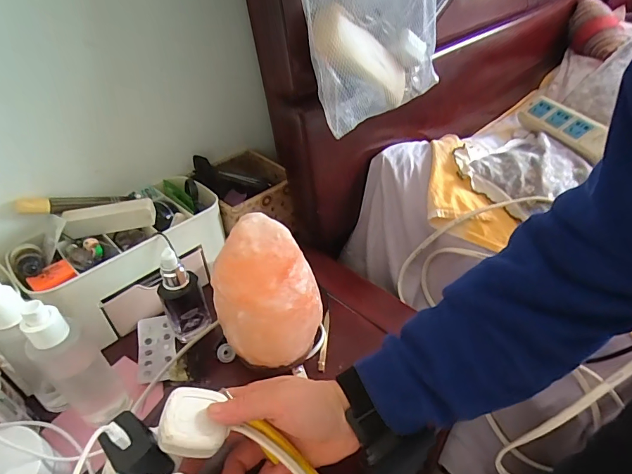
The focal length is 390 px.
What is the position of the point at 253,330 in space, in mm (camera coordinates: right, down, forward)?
(-61, 91, 379)

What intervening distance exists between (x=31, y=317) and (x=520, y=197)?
579 millimetres

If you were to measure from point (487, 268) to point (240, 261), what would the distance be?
20.9cm

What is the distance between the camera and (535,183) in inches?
21.91

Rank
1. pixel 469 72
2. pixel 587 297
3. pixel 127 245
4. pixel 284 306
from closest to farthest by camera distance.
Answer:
pixel 587 297 → pixel 284 306 → pixel 127 245 → pixel 469 72

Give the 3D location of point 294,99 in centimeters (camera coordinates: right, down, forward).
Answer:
(-2.6, -16.4, 47.0)

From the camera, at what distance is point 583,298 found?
11.07 inches

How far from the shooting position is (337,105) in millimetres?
449

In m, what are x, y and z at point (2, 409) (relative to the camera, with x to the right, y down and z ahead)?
(-0.270, 0.149, 0.339)

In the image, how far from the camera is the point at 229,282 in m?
0.358

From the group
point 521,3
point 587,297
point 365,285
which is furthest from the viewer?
point 521,3

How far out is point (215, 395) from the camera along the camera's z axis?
1.075 ft

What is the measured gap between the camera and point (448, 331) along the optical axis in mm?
312

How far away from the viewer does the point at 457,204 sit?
54.7cm

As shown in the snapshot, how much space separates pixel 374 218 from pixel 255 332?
28.6 centimetres

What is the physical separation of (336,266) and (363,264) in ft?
0.243

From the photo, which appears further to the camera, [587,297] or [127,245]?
[127,245]

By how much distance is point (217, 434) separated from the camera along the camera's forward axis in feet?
1.006

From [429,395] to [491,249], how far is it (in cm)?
27.3

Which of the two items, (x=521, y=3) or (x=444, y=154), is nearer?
(x=444, y=154)

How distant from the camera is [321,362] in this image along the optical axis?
0.441 m

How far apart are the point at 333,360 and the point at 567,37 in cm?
105.7

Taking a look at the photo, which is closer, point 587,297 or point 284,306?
point 587,297
